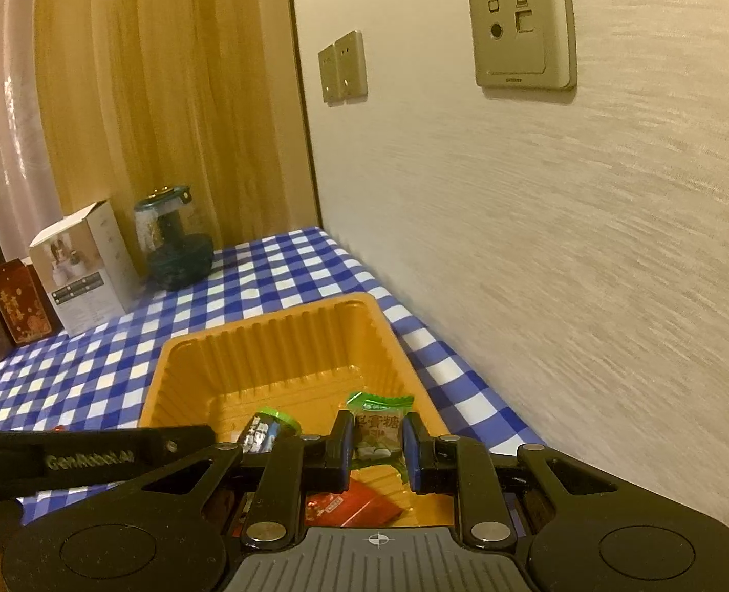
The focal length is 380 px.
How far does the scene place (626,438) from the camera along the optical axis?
180mm

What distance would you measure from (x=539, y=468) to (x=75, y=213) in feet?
2.35

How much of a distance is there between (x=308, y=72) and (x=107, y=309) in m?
0.53

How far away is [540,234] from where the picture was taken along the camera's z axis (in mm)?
224

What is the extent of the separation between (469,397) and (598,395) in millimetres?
130

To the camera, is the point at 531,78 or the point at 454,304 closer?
the point at 531,78

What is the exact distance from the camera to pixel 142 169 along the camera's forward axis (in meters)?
0.59

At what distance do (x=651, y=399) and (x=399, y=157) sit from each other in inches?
12.70

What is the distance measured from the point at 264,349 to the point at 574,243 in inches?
11.11

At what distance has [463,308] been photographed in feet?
1.12

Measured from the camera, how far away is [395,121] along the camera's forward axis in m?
0.36

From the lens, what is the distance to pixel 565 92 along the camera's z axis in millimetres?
167

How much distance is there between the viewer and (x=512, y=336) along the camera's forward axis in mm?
281

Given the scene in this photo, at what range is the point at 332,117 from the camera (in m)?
0.54

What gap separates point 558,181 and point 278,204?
61.3 cm

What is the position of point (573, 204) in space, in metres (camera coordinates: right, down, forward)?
(0.118, -0.054, 0.190)

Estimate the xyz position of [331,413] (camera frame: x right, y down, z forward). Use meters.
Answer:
(-0.029, 0.102, 0.322)

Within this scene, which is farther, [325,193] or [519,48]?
[325,193]

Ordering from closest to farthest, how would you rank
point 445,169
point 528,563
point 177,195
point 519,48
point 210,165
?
point 528,563 < point 519,48 < point 445,169 < point 177,195 < point 210,165

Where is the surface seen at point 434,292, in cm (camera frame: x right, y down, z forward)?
(7.2, -0.4, 39.2)

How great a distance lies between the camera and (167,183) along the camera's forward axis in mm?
623

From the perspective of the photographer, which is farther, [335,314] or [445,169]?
[335,314]

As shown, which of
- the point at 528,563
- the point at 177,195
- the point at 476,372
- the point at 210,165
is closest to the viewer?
the point at 528,563
